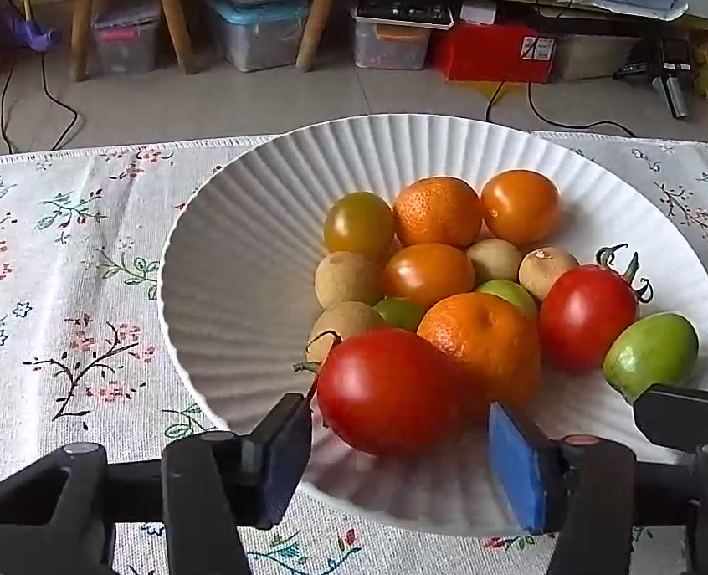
distance from camera to point 402,447? Tell me briefly.

6.4 inches from the camera.

Give me the range from the camera to the plate at 252,231. Tell me briefly.

I'd say 9.7 inches.

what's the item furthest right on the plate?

It's a shiny green oval fruit, possibly a green tomato or jujube.

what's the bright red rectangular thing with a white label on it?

a red box on the floor

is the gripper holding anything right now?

doesn't look like it, jaws are open around a red tomato

